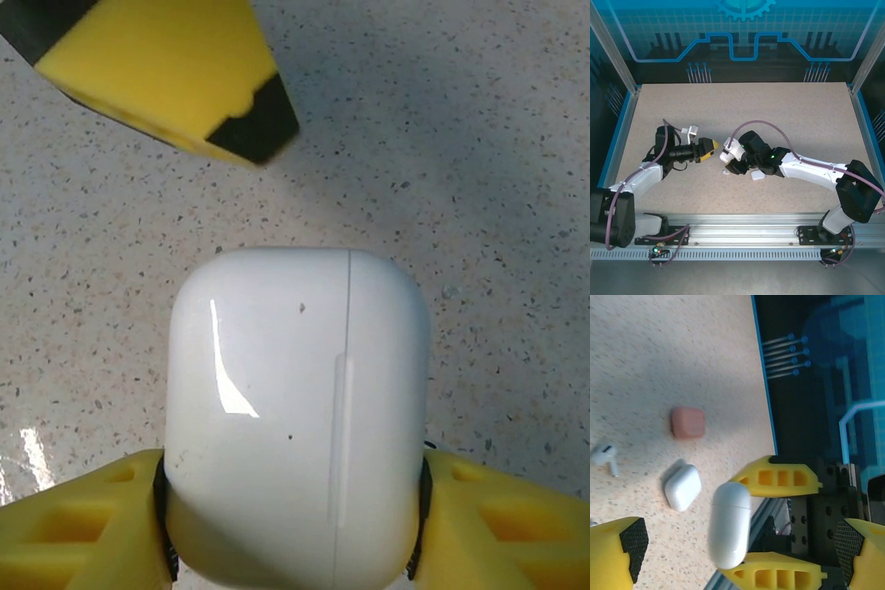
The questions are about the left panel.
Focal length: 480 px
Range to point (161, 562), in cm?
Around 8.0 centimetres
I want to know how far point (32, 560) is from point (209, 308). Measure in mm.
Around 40 millimetres
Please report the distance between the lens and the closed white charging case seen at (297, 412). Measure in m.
Around 0.075 metres
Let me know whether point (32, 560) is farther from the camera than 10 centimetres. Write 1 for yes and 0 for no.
0
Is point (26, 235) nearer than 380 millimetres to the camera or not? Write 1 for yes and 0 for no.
1
